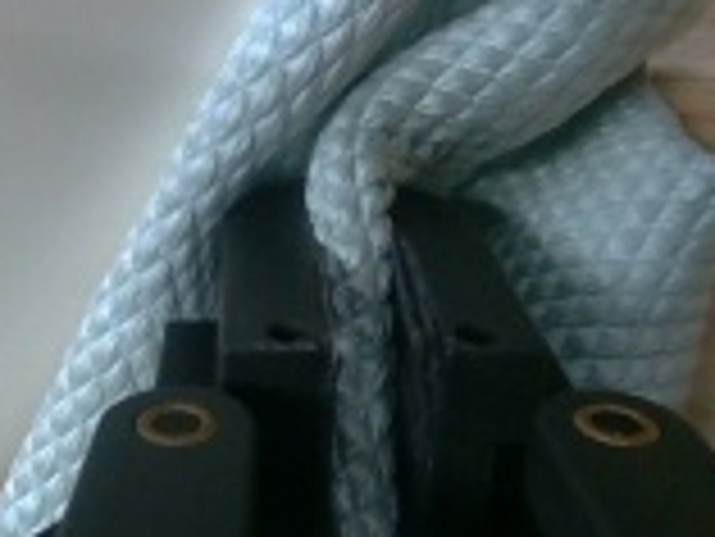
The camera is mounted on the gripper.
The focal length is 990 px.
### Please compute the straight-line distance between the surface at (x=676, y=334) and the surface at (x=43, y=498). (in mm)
62mm.

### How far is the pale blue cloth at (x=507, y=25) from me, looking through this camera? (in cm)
9cm.

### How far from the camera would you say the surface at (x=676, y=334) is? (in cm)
9cm.

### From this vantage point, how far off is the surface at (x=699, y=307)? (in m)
0.09m.

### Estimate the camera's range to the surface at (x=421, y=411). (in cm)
8cm.

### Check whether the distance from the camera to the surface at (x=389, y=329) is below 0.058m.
No.

